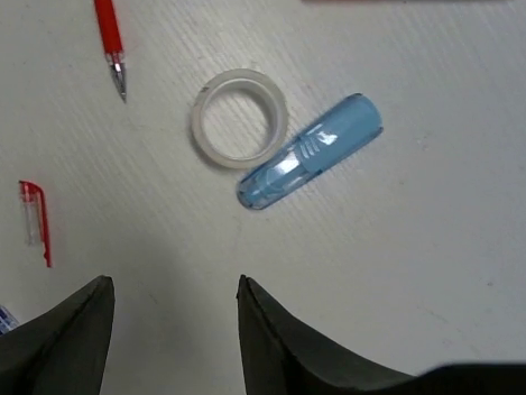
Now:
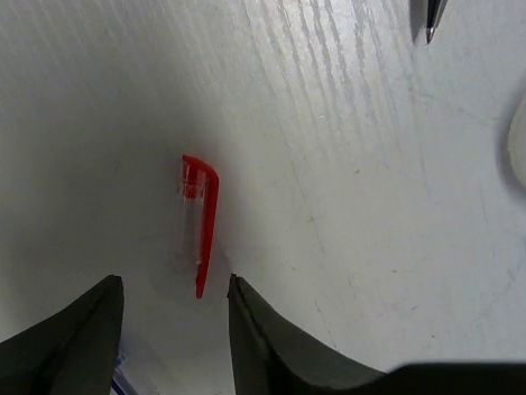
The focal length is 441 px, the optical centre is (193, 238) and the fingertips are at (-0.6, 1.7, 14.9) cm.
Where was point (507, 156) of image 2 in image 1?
[199, 146]
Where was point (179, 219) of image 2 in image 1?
[26, 218]
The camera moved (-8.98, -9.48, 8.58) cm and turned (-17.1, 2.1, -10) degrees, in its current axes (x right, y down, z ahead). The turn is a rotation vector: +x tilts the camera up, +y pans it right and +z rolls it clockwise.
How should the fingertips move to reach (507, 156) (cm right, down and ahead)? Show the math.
In image 1: (199, 146)
Lens distortion: small
Without the rotation = (199, 146) rotated by (17.1, -2.1, 10) degrees = (213, -3)
Disparity in x = 213 - 507 = -294 px
Pixels from centre = 213 - 193 = 20 px
Depth = (focal length * move right - pixels from centre * move ahead) / disparity = (441 * (-8.98) - 20 * 8.58) / (-294) = (-3960.18 - 171.6) / (-294) = -4131.78 / (-294) = 14.1 cm
Right of the camera: about 10.2 cm
Down from the camera: about -2.7 cm
Offset = (right, down, depth) - fingertips = (10.2, -2.7, 14.1) - (-0.6, 1.7, 14.9) = (10.8, -4.4, -0.8) cm
Is that point where the fingertips would close? no
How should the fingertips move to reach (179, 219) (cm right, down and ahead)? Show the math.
In image 1: (26, 218)
Lens distortion: small
Without the rotation = (26, 218) rotated by (17.1, -2.1, 10) degrees = (13, 46)
Disparity in y = 46 - 219 = -173 px
Pixels from centre = 46 - 238 = -192 px
Depth = (focal length * move down - pixels from centre * move ahead) / disparity = (441 * (-9.48) - (-192) * 8.58) / (-173) = (-4180.68 - (-1647.36)) / (-173) = -2533.32 / (-173) = 14.6 cm
Right of the camera = (x - centre x) * depth / focal length = (179 - 193) * 14.6 / 441 = -0.5 cm
Down from the camera = (y - centre y) * depth / focal length = (219 - 238) * 14.6 / 441 = -0.6 cm
Offset = (right, down, depth) - fingertips = (-0.5, -0.6, 14.6) - (-0.6, 1.7, 14.9) = (0.1, -2.3, -0.3) cm
Is that point where the fingertips would close? no
